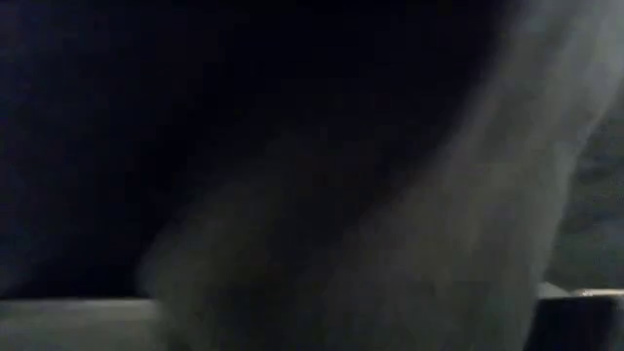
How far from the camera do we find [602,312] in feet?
0.117

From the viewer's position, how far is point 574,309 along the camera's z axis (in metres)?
0.038

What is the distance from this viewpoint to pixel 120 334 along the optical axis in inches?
1.44

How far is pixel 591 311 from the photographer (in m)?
0.037
